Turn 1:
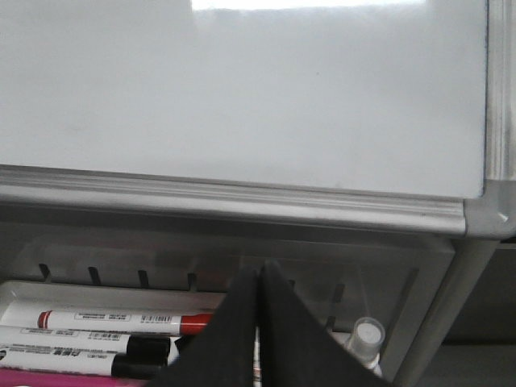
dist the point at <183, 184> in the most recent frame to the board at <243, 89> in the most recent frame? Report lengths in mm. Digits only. 61
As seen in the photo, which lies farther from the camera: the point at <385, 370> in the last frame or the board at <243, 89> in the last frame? point at <385, 370> in the last frame
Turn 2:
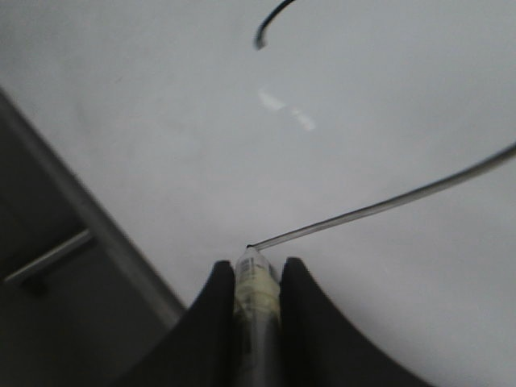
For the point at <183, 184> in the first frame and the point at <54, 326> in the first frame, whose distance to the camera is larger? point at <54, 326> in the first frame
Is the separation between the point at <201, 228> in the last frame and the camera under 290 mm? Yep.
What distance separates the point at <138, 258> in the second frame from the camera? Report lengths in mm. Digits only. 227
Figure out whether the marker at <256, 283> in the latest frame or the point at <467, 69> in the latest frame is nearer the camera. marker at <256, 283> in the latest frame
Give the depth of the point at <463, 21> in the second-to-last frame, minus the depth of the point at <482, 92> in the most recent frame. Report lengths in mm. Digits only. 87
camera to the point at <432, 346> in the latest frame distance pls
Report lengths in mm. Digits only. 136
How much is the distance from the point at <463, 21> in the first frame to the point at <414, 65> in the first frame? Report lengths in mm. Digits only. 37
